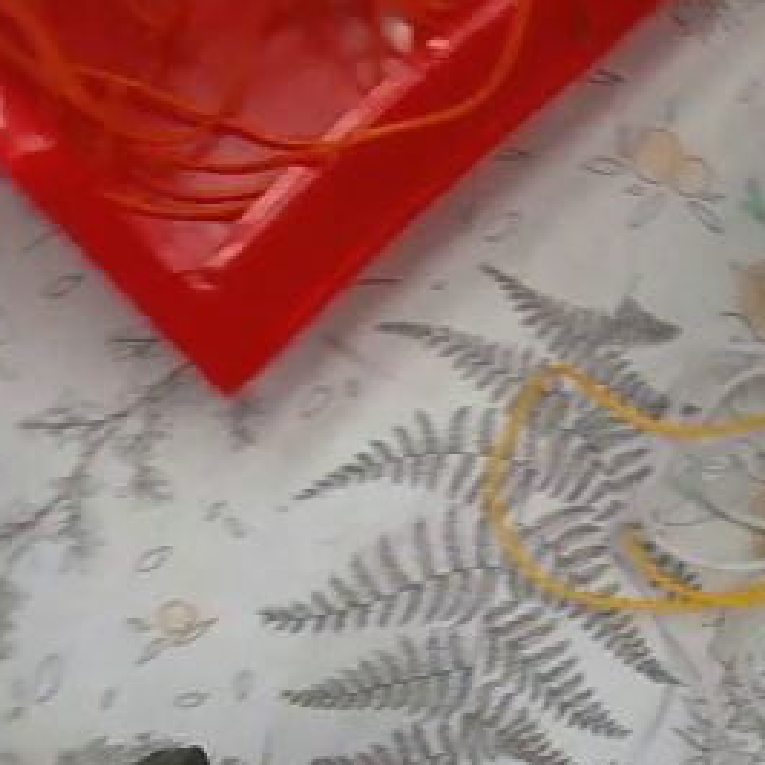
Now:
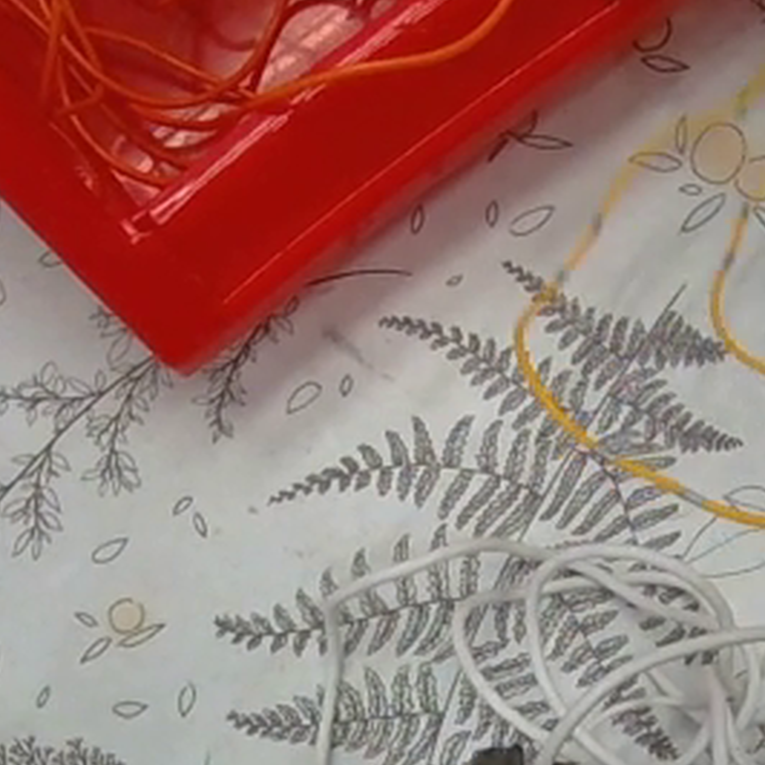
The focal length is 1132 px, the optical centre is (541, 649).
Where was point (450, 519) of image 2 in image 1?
[459, 498]
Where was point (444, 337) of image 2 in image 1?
[435, 337]
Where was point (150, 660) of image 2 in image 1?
[205, 653]
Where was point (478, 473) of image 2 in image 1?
[480, 455]
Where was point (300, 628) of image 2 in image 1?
[338, 609]
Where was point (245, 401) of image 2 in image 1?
[262, 410]
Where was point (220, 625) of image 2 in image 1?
[264, 615]
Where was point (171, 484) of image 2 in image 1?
[202, 493]
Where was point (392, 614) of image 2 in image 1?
[418, 587]
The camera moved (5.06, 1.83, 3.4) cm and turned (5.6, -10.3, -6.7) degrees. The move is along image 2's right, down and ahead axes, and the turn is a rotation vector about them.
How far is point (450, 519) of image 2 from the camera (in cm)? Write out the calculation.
Match in image 1: (459, 498)
Lens distortion: small
With the camera's turn undone = (459, 498) rotated by (-5.6, 10.3, 6.7) degrees = (674, 613)
Parallax in x = 674 - 450 = 224 px
Pixels from centre = 674 - 541 = 133 px
Depth = (focal length × move right - pixels from centre × move ahead) / parallax = (1132 × 5.06 - 133 × 3.4) / 224 = (5727.92 - 452.2) / 224 = 5275.72 / 224 = 23.6 cm
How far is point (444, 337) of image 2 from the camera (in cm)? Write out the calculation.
Match in image 1: (435, 337)
Lens distortion: small
With the camera's turn undone = (435, 337) rotated by (-5.6, 10.3, 6.7) degrees = (669, 455)
Parallax in x = 669 - 444 = 225 px
Pixels from centre = 669 - 541 = 128 px
Depth = (focal length × move right - pixels from centre × move ahead) / parallax = (1132 × 5.06 - 128 × 3.4) / 225 = (5727.92 - 435.2) / 225 = 5292.72 / 225 = 23.5 cm
